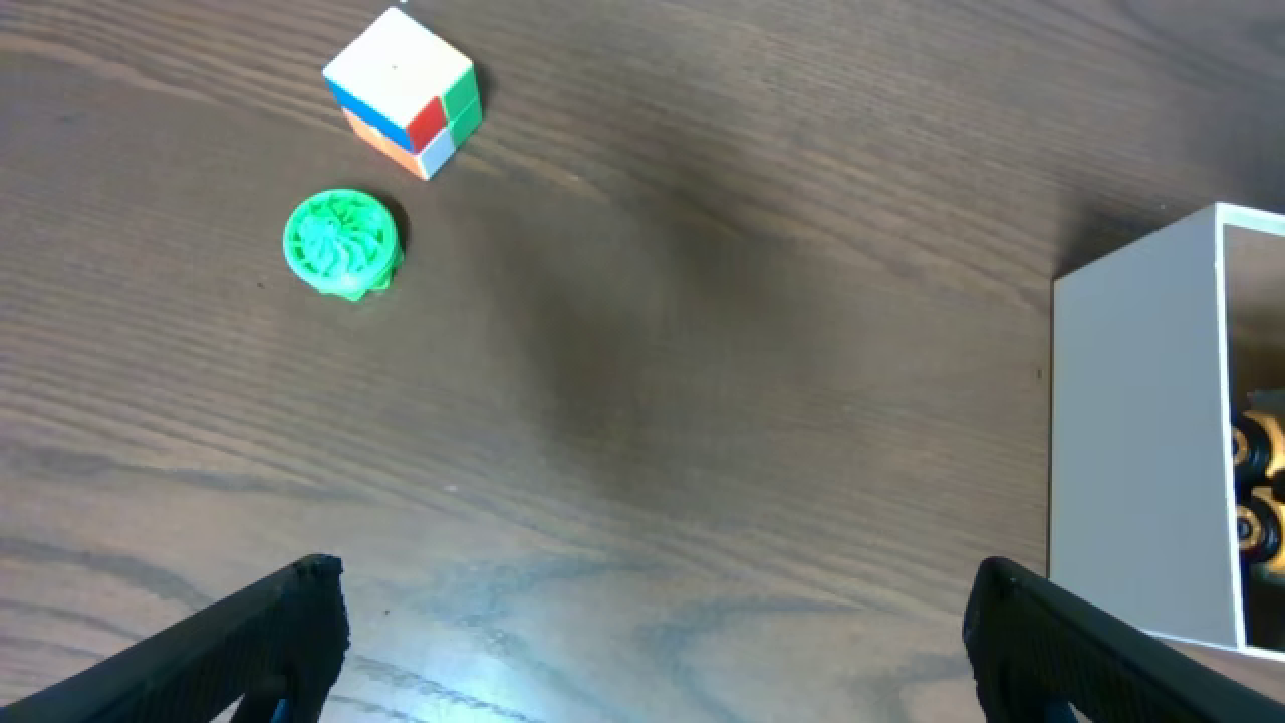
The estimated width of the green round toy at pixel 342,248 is 5.3 cm.
